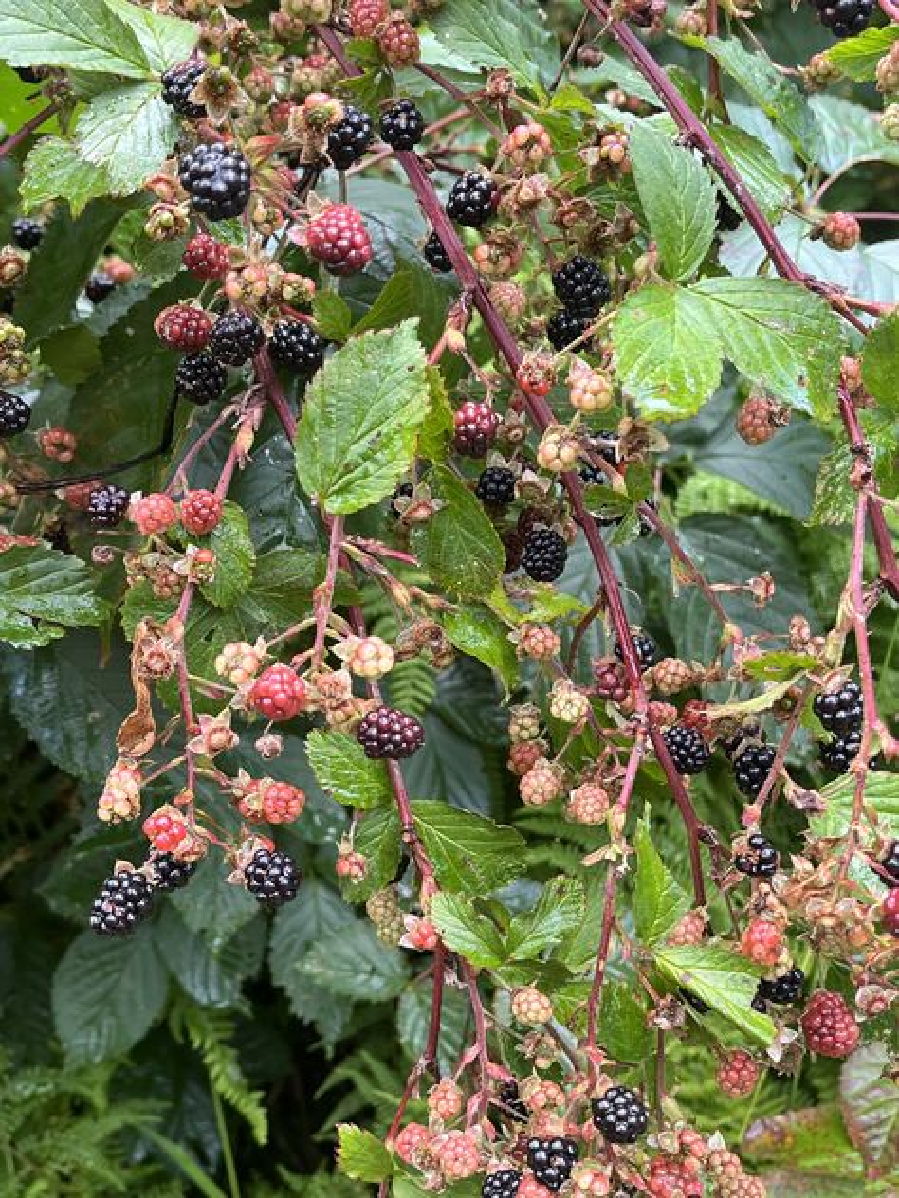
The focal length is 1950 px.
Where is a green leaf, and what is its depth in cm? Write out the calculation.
Pixel: (363, 419)
Endpoints: (327, 508), (406, 321)
Size in pixels = sqrt((406 - 327)^2 + (508 - 321)^2) = 203 px
Actual size ≈ 5.5 cm
Depth = focal length * actual size / size in pixels = 1950 * 5.5 / 203 = 52.8 cm
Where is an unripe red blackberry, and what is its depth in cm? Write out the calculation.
Pixel: (340, 239)
Endpoints: (323, 209), (357, 270)
Size in pixels = sqrt((357 - 323)^2 + (270 - 209)^2) = 70 px
Actual size ≈ 1.9 cm
Depth = focal length * actual size / size in pixels = 1950 * 1.9 / 70 = 52.9 cm
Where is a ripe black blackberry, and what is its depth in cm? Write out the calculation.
Pixel: (217, 181)
Endpoints: (198, 146), (236, 215)
Size in pixels = sqrt((236 - 198)^2 + (215 - 146)^2) = 79 px
Actual size ≈ 2.0 cm
Depth = focal length * actual size / size in pixels = 1950 * 2.0 / 79 = 49.4 cm
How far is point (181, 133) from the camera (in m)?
0.55
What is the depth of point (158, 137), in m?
0.55
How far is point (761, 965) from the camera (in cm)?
50.6
